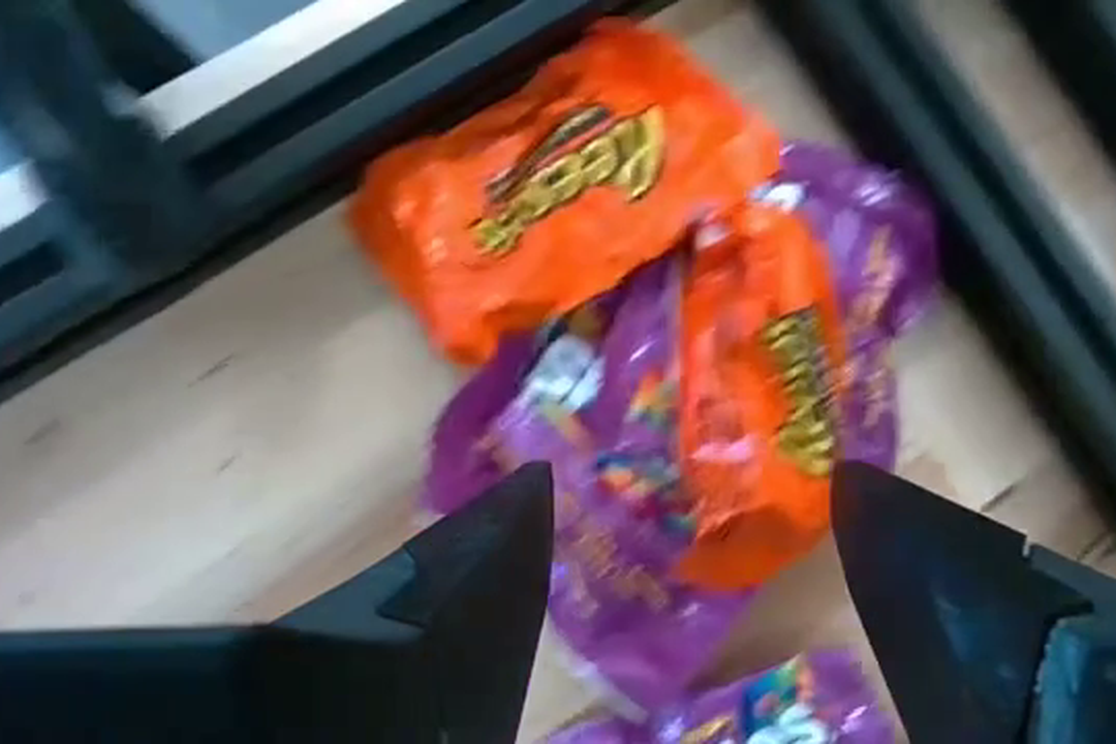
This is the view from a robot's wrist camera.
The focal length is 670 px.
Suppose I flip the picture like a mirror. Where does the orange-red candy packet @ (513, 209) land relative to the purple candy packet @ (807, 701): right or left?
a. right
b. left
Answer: a
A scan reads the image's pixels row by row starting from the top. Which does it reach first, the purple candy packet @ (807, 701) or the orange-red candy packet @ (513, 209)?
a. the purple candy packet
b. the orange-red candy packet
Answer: b
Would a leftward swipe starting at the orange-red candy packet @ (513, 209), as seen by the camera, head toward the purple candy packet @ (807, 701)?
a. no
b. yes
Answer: a
